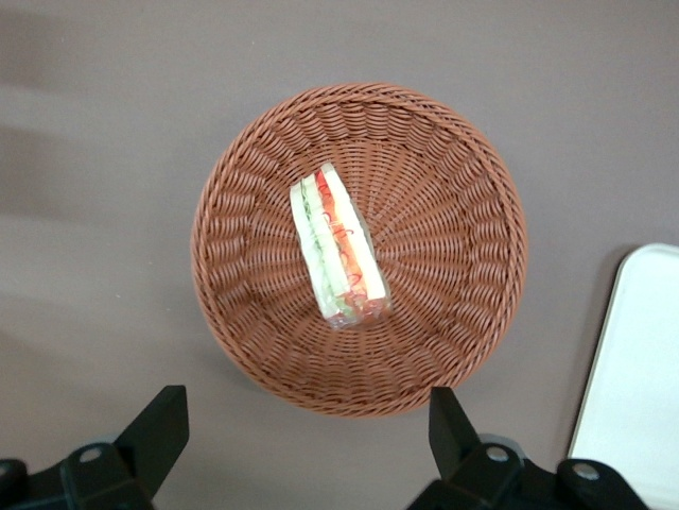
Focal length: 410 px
For a two-finger grasp, how wide is the plastic-wrapped sandwich at x=350, y=286 in cm?
5.0 cm

Calculate the distance from the reddish-brown wicker basket at x=432, y=190 to the plastic-wrapped sandwich at x=350, y=286. Report lengths in cm.
15.5 cm

Work out how far the plastic-wrapped sandwich at x=350, y=286 is from the camera's viewpoint. Report lengths in cm.
28.8 cm

